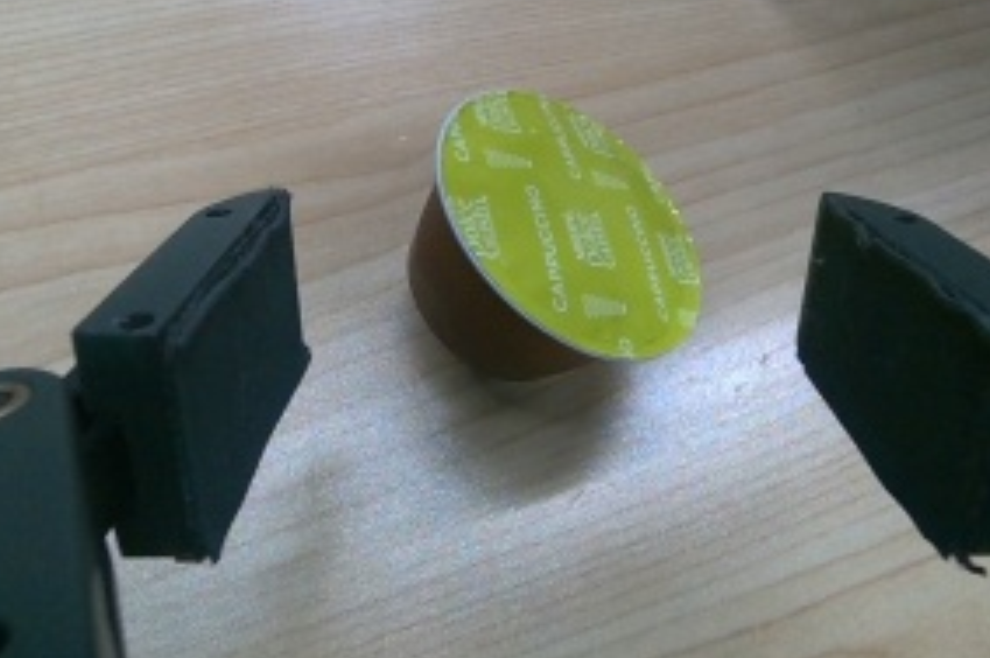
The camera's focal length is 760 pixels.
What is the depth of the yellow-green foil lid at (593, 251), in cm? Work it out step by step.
Actual size ~ 5.2 cm
Opposite edges: (454, 112), (679, 337)
Size in pixels = sqrt((679 - 454)**2 + (337 - 112)**2) = 318 px
Distance = focal length * actual size / size in pixels = 760 * 5.2 / 318 = 12.4 cm
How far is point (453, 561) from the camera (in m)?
0.128
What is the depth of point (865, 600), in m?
0.133
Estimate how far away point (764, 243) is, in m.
0.173
